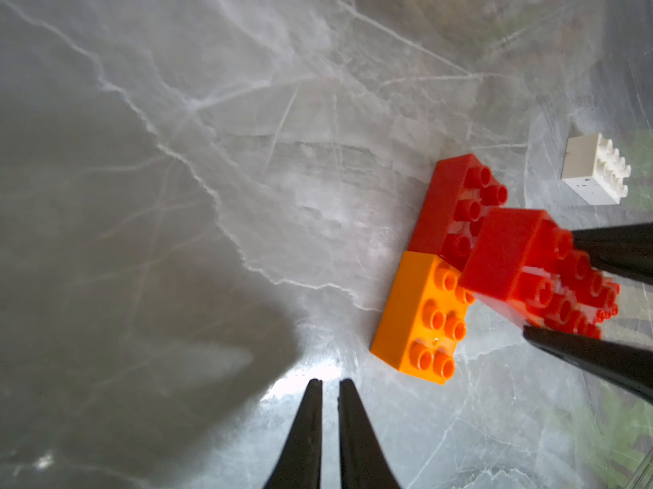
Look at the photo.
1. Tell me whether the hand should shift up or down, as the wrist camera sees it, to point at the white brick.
Up
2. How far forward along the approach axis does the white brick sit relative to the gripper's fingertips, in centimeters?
13.9 cm
